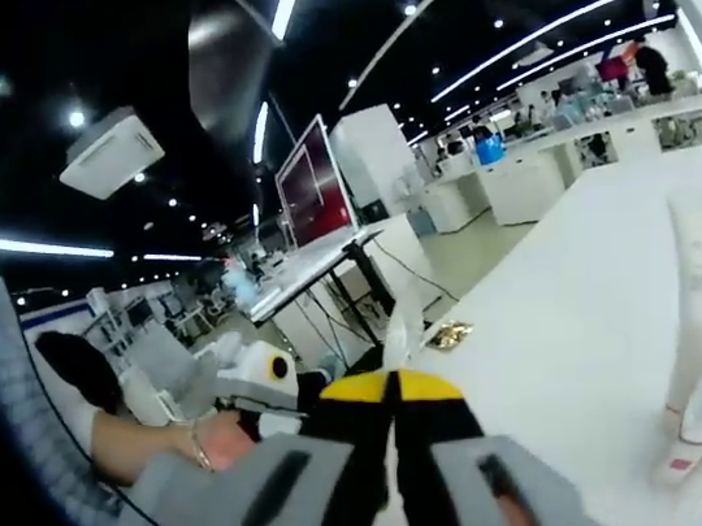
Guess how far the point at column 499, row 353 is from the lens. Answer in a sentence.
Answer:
Looking through the camera, the point at column 499, row 353 is about 0.29 metres away.
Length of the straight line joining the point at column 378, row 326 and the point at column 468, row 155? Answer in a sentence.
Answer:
The direct distance between the point at column 378, row 326 and the point at column 468, row 155 works out to 2.35 metres.
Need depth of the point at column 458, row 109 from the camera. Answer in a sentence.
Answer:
The range from the camera to the point at column 458, row 109 is 4.88 metres.
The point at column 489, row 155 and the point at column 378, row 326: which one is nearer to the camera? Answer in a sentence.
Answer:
Comparing how far the point at column 489, row 155 and the point at column 378, row 326 are from the camera, the nearer is the point at column 378, row 326.
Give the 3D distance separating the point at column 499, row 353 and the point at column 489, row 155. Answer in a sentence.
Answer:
The point at column 499, row 353 and the point at column 489, row 155 sit about 2.89 metres from each other.
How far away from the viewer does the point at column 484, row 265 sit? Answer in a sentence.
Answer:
From where the picture was taken, the point at column 484, row 265 is about 2.19 metres away.
